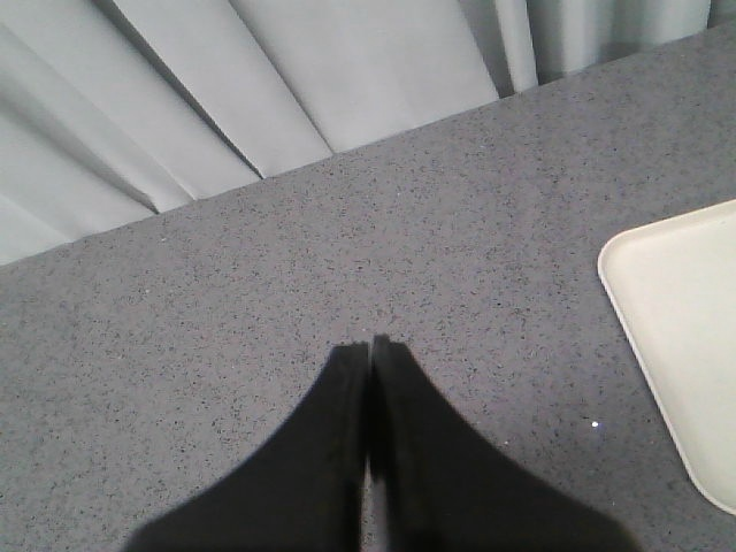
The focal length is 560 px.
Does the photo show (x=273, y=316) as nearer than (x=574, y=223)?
No

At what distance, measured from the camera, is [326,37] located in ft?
1.753

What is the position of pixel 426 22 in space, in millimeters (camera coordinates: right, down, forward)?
(53, -212, 528)

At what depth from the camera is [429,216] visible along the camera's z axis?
557 millimetres

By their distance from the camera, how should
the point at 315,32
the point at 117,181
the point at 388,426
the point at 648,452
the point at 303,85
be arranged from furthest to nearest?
the point at 117,181, the point at 303,85, the point at 315,32, the point at 648,452, the point at 388,426

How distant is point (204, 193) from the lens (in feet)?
2.184

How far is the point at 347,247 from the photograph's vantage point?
569 mm

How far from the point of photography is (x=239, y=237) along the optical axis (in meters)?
0.623

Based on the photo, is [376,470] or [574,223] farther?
[574,223]

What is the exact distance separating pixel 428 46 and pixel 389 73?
1.84 inches

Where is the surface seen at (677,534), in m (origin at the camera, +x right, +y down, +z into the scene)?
(0.196, 0.180, 0.360)

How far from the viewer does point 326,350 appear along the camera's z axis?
1.687 feet

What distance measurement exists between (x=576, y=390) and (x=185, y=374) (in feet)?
1.169

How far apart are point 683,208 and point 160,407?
500 mm

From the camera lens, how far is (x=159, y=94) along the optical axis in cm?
54.1

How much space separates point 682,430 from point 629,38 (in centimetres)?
40.7

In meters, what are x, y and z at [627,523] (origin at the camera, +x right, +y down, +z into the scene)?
(0.169, 0.179, 0.372)

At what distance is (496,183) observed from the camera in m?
0.553

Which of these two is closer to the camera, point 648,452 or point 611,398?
point 648,452

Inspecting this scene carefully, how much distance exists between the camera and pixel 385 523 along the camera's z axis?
8.3cm

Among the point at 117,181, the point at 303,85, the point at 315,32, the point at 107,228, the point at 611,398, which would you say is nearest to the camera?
the point at 611,398

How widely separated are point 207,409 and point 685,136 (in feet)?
1.642
